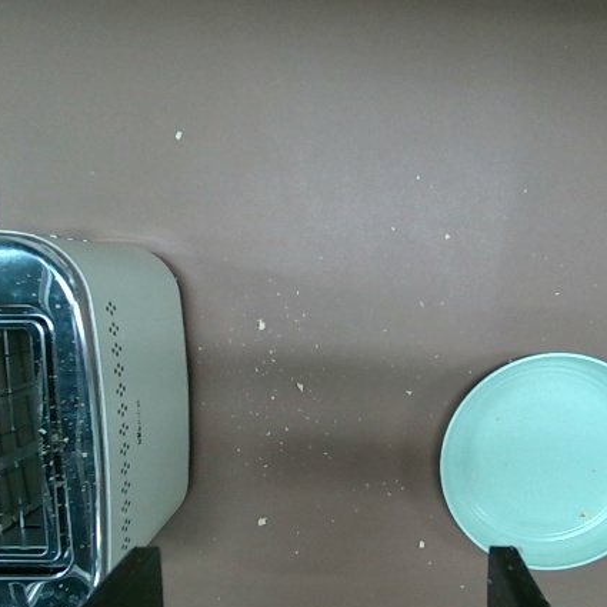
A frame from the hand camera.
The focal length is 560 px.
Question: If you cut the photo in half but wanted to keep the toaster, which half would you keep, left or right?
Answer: left

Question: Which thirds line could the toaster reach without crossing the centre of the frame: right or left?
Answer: left

